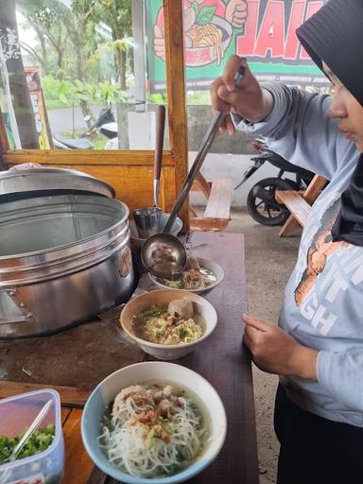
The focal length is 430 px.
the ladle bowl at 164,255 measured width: 3.7 inches
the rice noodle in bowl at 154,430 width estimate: 4.9 inches
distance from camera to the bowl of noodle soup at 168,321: 25.8 inches
